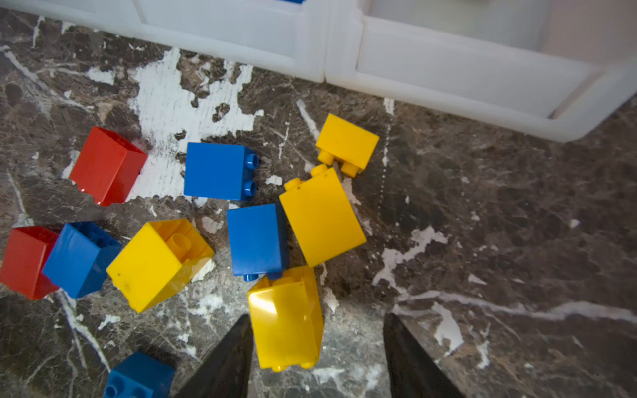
Q1. How far is it from point (x=259, y=175) over to the yellow brick at pixel (x=286, y=317)? (in meters)
A1. 0.083 m

Q2. Say the depth of the yellow brick at pixel (x=286, y=317). (in meters)
A2. 0.117 m

Q3. What's the z-distance of point (x=151, y=279) from the camera? (in meters)
A3. 0.126 m

Q4. Which one is closer to the lens, point (x=289, y=358) or point (x=259, y=175), in this image?
A4. point (x=289, y=358)

Q5. Camera-to-point (x=460, y=107) range? (in meters)
A5. 0.105 m

Q6. From where this photo was taken, how far away is point (x=177, y=245)? (in meters)
A6. 0.132 m

